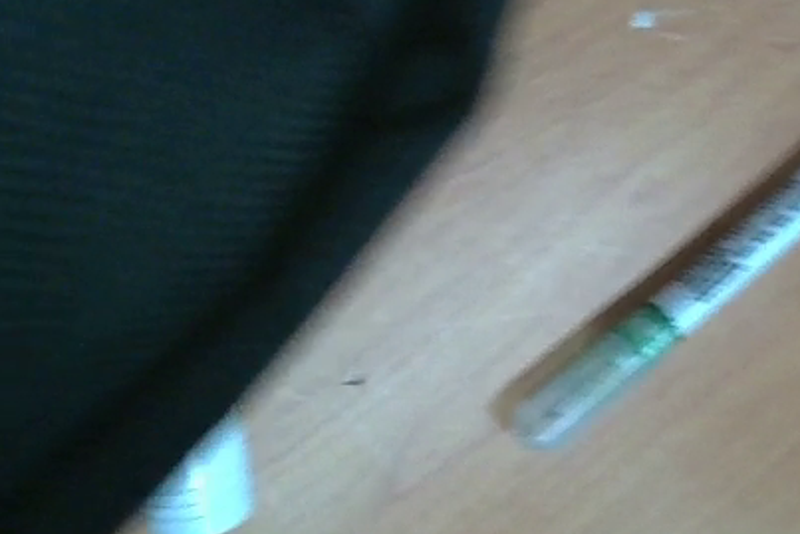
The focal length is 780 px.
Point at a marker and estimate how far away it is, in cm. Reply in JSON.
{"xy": [568, 400], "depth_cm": 17.6}
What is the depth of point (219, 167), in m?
0.134
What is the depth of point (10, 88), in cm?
11.7
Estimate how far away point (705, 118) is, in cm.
17.5
